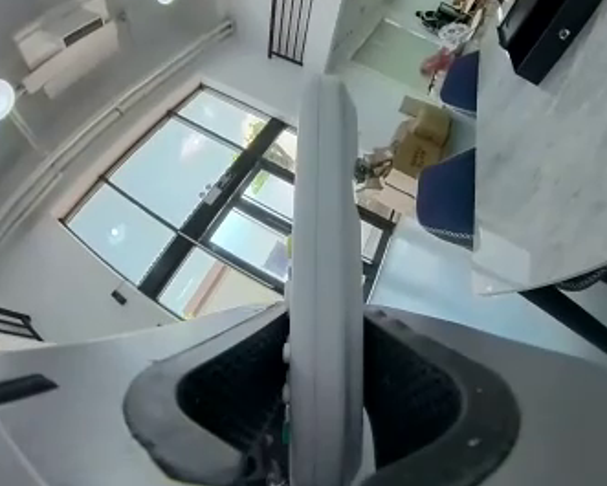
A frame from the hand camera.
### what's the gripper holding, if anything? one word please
remote

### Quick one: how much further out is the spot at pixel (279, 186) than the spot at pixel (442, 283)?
3.7 ft.

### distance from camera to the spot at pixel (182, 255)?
11.9 ft.

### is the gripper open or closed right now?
it's closed around an object between its fingers.

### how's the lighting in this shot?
bright, with daylight from the windows

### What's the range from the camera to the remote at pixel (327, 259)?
0.3 ft.

